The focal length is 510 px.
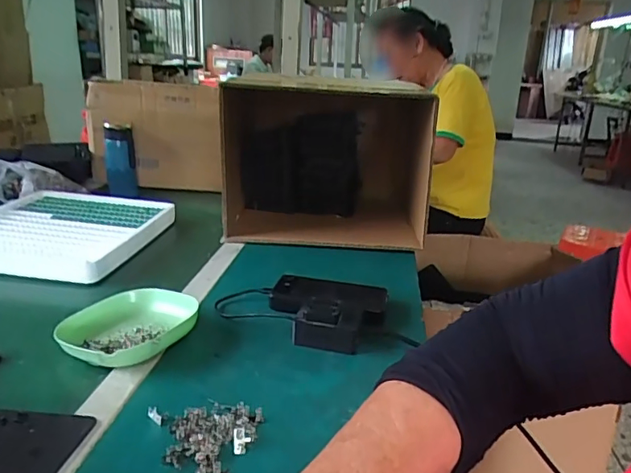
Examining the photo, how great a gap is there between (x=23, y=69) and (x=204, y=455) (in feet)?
7.487

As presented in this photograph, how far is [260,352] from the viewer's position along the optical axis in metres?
0.595

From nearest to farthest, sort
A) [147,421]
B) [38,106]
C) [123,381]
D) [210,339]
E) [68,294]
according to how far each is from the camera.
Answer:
[147,421] → [123,381] → [210,339] → [68,294] → [38,106]

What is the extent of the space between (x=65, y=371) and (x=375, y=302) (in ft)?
1.208

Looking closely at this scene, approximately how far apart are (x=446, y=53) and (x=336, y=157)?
0.948 metres

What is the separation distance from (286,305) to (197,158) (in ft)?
2.029

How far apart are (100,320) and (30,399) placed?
5.32 inches

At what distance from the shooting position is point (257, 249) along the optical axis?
90.9cm

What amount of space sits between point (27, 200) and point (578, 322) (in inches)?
38.33

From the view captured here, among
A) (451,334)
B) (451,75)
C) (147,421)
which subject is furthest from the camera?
(451,75)

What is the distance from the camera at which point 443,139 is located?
1.497 metres

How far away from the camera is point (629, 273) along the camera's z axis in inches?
9.96

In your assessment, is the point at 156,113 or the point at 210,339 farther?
the point at 156,113

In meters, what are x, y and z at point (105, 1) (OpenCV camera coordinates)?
(-0.441, -0.495, 1.091)

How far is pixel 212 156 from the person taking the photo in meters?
1.182

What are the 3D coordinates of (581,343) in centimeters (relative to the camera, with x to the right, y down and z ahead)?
(15.1, 6.1, 28.9)

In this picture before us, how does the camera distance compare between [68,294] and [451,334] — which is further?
[68,294]

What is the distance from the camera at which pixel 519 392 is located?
0.299 metres

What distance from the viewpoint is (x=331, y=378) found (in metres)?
0.557

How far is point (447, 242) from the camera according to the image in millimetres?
1397

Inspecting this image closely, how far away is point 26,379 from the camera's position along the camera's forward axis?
1.755ft

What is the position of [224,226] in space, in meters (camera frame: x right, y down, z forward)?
(-0.159, -0.018, 0.902)

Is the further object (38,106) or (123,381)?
(38,106)
